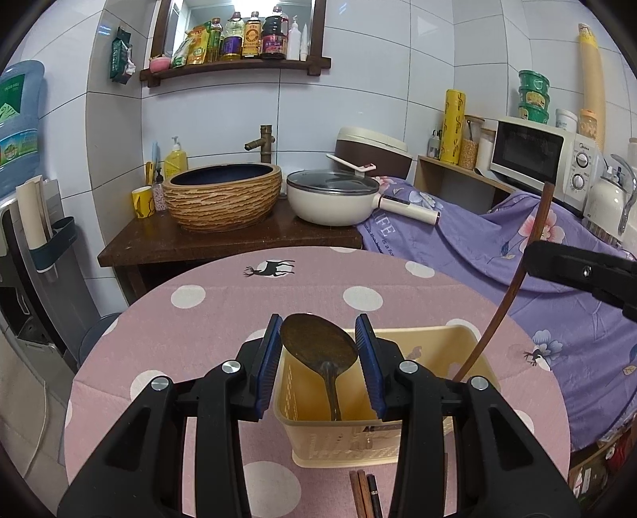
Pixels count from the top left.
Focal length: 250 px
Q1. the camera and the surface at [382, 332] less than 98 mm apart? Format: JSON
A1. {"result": false}

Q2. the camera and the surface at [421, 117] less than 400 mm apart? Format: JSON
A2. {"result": false}

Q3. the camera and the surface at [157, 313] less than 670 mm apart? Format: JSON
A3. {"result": true}

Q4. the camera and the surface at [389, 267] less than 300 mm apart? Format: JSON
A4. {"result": false}

